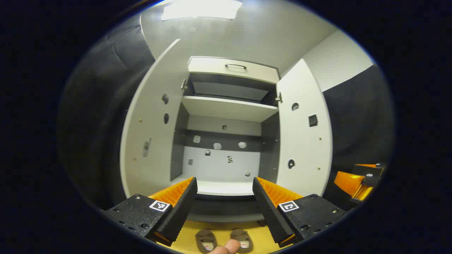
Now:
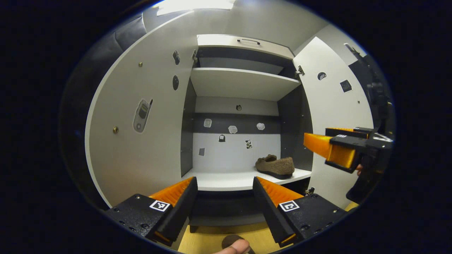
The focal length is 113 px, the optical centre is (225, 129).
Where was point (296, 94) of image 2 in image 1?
[275, 118]
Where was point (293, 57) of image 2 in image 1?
[277, 81]
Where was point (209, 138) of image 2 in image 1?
[197, 152]
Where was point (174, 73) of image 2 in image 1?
[164, 111]
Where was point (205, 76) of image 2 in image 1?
[195, 102]
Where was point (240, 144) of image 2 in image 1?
[223, 158]
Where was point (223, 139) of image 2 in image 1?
[208, 154]
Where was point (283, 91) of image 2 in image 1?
[265, 116]
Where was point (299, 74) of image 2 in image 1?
[278, 101]
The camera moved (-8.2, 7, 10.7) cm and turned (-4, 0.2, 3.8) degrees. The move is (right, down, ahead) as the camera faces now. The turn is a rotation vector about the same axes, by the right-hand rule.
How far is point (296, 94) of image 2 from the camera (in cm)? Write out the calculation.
In image 1: (275, 118)
Lens distortion: too large to triangulate
Depth ≈ 42.3 cm
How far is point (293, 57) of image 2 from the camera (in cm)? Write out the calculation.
In image 1: (277, 81)
Lens distortion: too large to triangulate
Depth ≈ 38.6 cm
